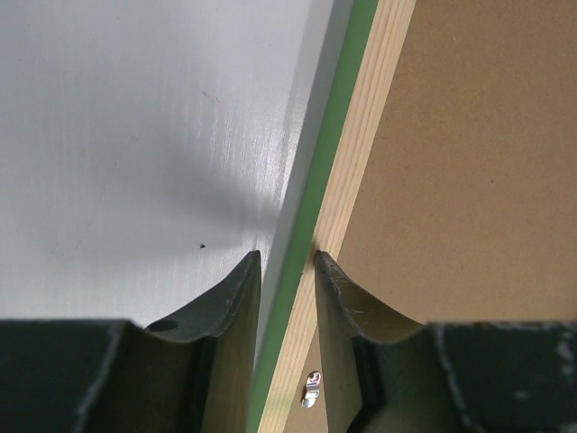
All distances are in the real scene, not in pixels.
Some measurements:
line length point (487, 116) to point (545, 306): 0.16 m
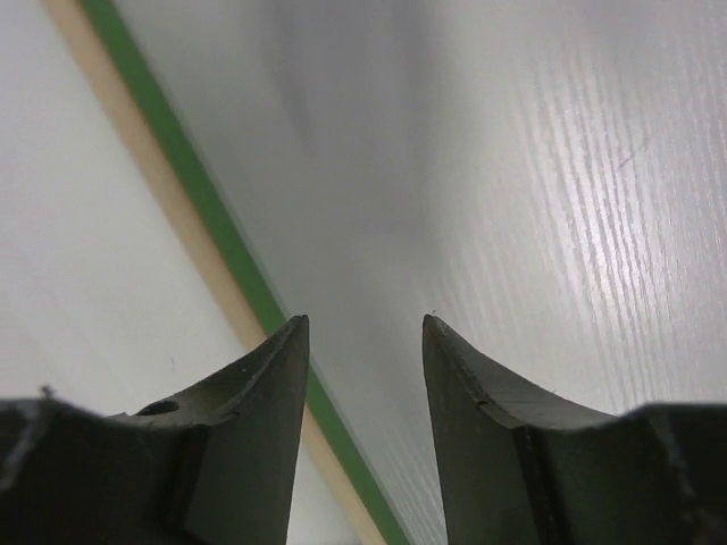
line length point (644, 124) to point (583, 330): 0.09 m
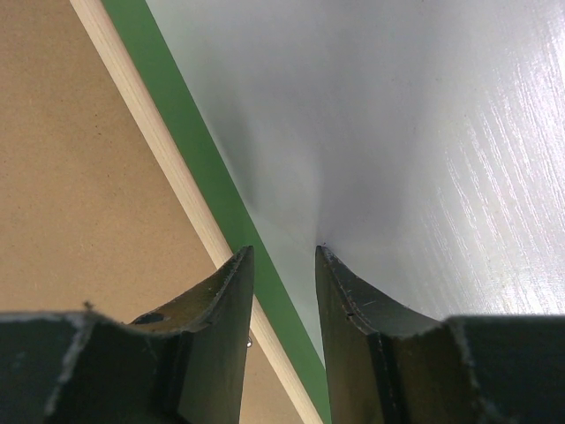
line length point (277, 32) to point (295, 283): 0.12 m
